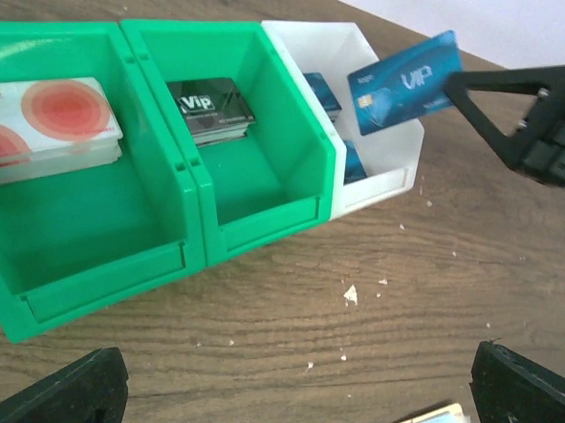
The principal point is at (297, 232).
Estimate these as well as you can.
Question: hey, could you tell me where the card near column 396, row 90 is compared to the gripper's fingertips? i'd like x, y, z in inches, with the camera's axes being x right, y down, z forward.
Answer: (3.0, -5.7, 7.7)

